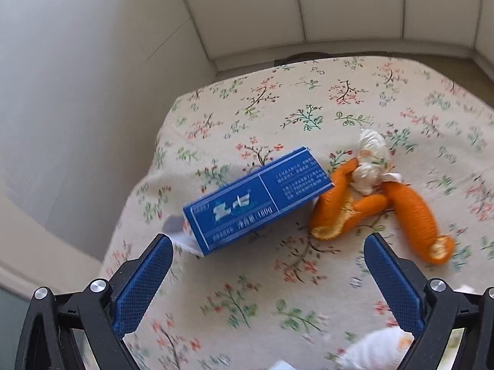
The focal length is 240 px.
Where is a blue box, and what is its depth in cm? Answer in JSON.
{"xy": [262, 196], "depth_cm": 17.1}
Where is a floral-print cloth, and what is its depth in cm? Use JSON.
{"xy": [281, 293], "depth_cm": 17.8}
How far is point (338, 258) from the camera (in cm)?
18.5
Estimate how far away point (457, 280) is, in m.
0.142
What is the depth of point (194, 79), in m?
0.778
